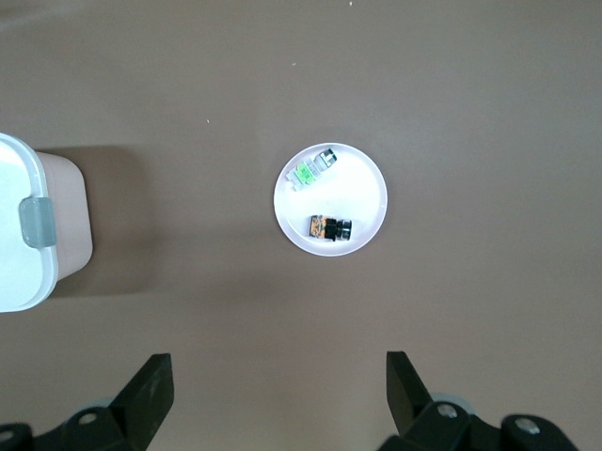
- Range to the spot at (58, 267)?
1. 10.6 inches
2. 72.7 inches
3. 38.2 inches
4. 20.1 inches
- 4
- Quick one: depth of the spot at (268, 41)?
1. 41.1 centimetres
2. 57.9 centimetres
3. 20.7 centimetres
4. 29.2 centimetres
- 2
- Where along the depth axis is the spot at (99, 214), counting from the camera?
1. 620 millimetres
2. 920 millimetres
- 1
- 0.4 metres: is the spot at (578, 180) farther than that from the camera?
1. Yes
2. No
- 1
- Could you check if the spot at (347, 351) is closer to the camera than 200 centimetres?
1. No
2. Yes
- 2
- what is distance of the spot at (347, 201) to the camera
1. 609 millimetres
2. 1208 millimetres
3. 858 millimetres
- 1
